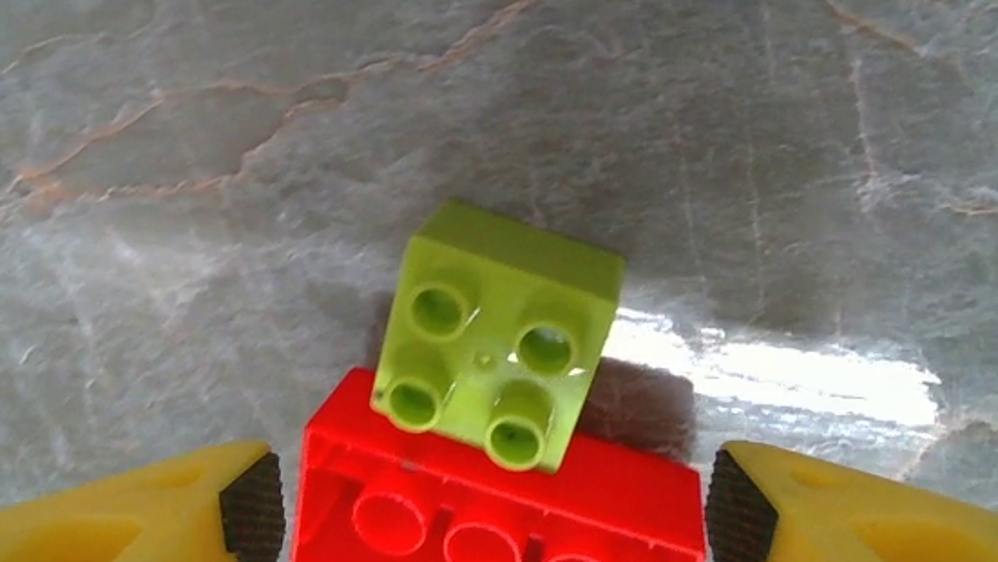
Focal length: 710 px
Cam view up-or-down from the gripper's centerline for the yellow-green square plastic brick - up
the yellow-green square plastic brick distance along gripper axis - 17 millimeters
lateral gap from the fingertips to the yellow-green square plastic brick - right by 2 millimeters
